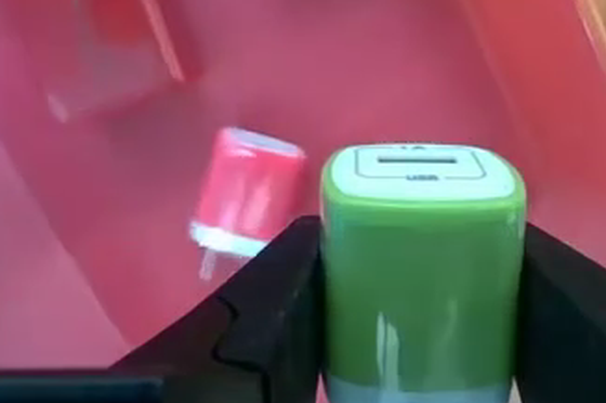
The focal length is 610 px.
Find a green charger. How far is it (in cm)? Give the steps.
Location: (422, 201)
Edge pixels: (328, 299), (515, 299)
Size in the image = 515 - 328 = 187 px
Physical size ≈ 2.6 cm
Depth = focal length × physical size / size in the image = 610 × 2.6 / 187 = 8.5 cm
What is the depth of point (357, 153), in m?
0.098
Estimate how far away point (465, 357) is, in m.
0.082
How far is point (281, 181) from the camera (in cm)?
18.9
